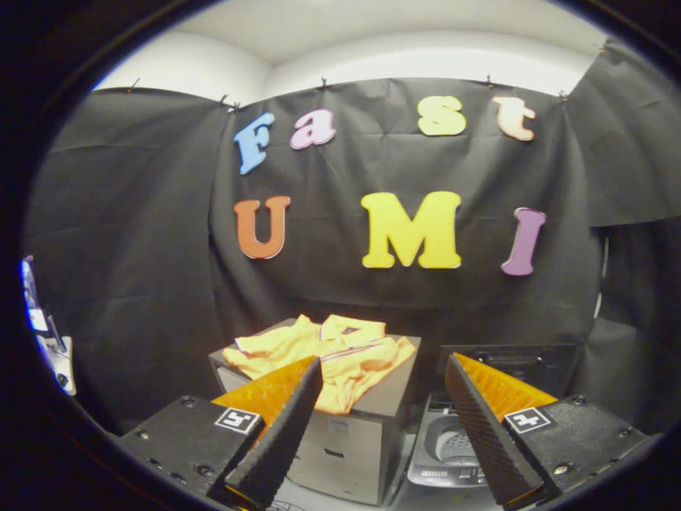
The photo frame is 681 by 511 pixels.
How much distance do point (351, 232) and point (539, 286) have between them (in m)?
0.776

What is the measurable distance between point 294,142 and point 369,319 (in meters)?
0.930

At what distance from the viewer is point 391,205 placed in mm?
857

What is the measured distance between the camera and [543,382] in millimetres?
350

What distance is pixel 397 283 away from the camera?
89.3cm

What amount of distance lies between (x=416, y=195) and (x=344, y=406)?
31.10 inches

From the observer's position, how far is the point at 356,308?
3.184ft

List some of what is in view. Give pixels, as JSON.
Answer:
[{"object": "washer", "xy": [454, 450]}]

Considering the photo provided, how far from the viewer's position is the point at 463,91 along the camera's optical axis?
2.426ft

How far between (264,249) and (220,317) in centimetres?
50.0

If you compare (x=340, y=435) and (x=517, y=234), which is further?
(x=517, y=234)

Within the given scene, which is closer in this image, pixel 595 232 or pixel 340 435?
pixel 340 435

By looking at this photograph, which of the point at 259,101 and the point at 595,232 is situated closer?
the point at 595,232

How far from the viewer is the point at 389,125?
33.53 inches

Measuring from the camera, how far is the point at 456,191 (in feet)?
2.578

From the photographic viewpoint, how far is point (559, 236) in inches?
25.08

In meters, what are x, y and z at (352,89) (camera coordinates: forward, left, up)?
(0.881, -0.001, 0.886)

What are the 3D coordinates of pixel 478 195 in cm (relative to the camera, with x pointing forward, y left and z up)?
(75.6, -48.5, 25.5)
